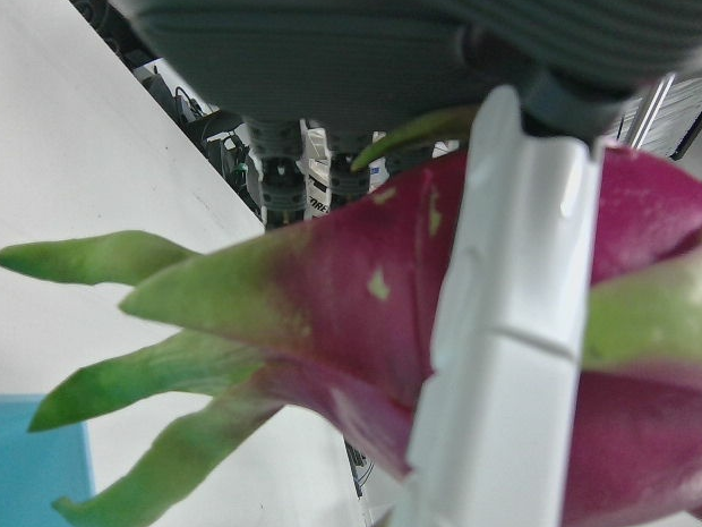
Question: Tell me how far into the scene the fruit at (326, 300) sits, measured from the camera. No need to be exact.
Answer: 0.10 m

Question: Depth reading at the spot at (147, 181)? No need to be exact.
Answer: 0.70 m

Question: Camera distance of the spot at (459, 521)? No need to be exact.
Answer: 0.06 m

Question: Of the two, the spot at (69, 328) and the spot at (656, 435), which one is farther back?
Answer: The spot at (69, 328)

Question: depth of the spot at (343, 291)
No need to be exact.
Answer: 0.10 m

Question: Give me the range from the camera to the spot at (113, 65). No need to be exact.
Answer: 0.71 m

